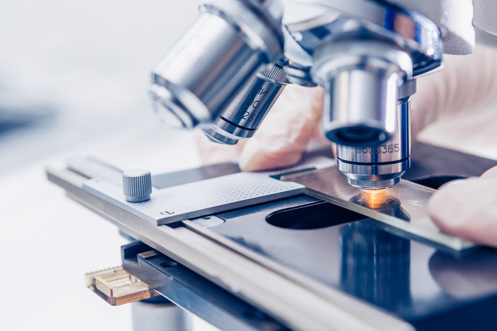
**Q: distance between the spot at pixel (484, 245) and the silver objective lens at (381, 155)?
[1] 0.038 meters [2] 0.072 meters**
1

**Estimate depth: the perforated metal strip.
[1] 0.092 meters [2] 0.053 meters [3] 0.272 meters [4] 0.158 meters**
3

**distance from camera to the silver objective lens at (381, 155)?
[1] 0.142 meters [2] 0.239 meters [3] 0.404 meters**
2

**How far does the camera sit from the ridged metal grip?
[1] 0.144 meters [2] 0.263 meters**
2

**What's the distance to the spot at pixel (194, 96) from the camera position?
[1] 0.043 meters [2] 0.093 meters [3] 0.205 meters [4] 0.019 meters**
3

